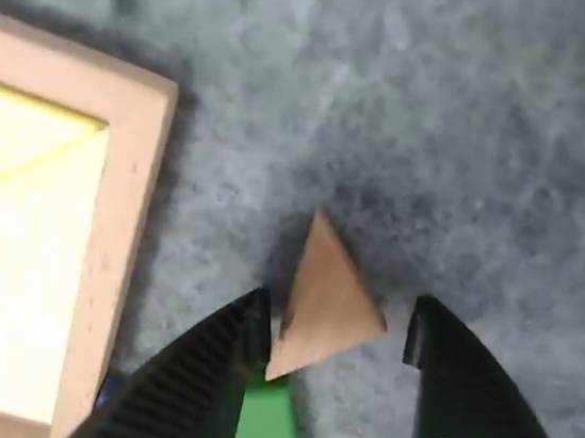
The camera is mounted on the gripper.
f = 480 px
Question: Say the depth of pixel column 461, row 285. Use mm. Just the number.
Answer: 117

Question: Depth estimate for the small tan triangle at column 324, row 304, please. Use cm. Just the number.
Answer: 11.2

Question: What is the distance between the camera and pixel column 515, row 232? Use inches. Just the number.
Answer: 4.3

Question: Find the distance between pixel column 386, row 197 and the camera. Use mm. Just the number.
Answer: 108

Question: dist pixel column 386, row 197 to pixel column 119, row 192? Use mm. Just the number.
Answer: 58

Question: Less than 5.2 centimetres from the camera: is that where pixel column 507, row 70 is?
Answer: No

